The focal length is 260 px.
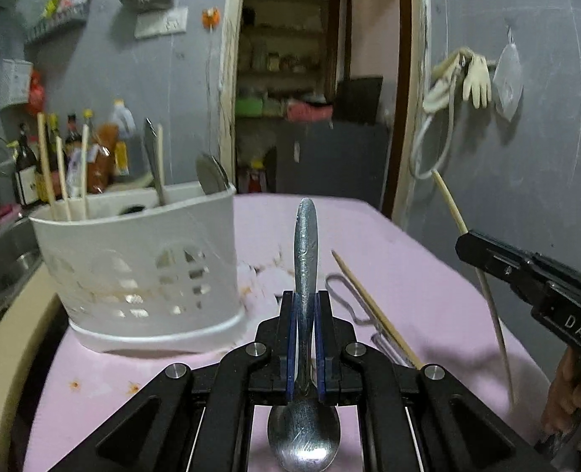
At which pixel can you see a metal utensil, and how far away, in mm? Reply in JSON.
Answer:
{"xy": [345, 298], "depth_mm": 270}

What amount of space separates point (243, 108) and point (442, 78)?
4.684 feet

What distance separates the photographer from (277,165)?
1.65 metres

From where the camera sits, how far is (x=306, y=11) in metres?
1.55

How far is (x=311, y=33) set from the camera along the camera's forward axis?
1631 mm

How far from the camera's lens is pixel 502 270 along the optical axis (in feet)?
0.35

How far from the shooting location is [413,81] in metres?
0.80

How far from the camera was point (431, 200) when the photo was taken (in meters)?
0.98

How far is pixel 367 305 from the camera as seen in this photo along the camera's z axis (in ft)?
0.85

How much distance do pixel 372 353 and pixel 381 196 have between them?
1449 millimetres

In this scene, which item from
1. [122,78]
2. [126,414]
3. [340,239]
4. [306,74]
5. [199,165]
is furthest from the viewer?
[306,74]

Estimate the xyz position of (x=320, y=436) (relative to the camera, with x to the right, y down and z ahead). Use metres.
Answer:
(0.012, 0.089, 0.088)

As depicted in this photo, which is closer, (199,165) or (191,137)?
(199,165)

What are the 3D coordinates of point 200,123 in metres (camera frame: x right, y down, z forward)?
(-0.285, -0.348, 0.715)

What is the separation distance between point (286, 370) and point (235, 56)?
86.3 cm

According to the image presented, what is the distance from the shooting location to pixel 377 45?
120.9 cm

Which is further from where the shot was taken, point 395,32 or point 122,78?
point 395,32

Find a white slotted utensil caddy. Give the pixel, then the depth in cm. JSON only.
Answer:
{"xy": [140, 269], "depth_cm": 15.4}

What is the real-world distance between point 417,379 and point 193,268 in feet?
0.50
